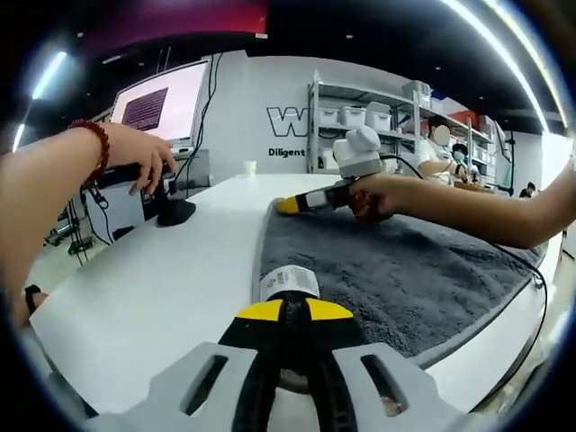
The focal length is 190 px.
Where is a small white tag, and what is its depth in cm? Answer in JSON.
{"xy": [289, 278], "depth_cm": 13.8}
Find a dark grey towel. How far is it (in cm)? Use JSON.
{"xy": [417, 281], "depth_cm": 14.2}
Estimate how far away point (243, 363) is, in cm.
5.2
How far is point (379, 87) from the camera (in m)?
2.451
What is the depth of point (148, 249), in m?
0.197
